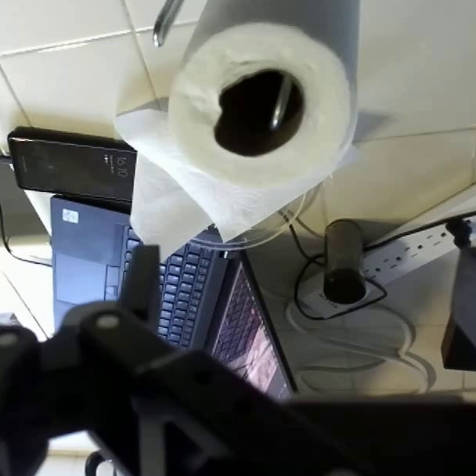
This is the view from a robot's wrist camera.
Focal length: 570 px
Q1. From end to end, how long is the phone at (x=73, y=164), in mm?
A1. about 142 millimeters

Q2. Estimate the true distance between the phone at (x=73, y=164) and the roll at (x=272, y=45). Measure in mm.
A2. about 457 millimeters

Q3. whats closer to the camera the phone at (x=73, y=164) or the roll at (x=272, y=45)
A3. the roll

